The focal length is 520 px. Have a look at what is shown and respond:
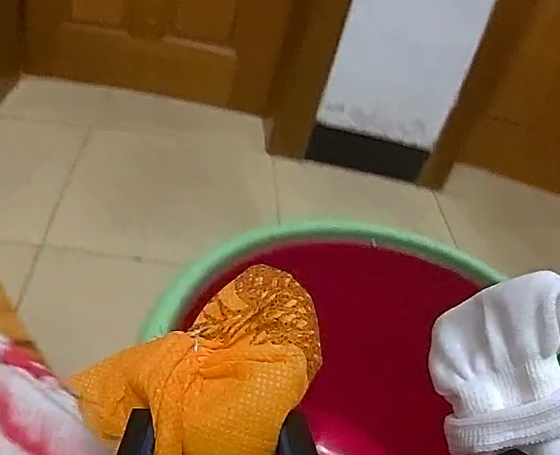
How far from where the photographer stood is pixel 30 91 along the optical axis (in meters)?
1.39

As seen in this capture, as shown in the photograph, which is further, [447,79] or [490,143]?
[490,143]

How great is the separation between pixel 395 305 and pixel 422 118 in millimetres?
1131

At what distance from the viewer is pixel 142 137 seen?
1333 mm

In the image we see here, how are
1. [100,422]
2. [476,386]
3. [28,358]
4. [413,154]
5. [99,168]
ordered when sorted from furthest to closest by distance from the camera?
[413,154] > [99,168] > [28,358] > [476,386] > [100,422]

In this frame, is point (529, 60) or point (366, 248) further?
point (529, 60)

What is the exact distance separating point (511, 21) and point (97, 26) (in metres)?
1.15

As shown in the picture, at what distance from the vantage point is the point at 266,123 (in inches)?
58.90

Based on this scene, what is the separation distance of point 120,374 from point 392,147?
137.9 centimetres

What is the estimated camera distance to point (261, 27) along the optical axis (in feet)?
4.60

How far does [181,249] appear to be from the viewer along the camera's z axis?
3.462ft

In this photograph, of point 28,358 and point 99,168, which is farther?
point 99,168

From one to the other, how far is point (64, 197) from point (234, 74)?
656mm

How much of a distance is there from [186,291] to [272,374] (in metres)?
0.15

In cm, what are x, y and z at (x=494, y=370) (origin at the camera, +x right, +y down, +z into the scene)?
(6.9, 4.3, 15.0)

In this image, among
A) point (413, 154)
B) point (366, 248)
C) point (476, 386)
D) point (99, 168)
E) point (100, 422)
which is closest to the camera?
point (100, 422)

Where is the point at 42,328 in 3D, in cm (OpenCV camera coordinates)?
(-41.1, 17.0, 81.8)

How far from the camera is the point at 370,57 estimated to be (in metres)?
1.26

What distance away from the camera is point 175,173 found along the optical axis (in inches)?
49.05

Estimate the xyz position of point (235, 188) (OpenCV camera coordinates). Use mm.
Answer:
(-106, -96, 1260)

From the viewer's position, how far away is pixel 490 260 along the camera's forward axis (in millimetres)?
1332

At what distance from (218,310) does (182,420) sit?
3.6cm

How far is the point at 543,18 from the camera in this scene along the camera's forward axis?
1.36 m
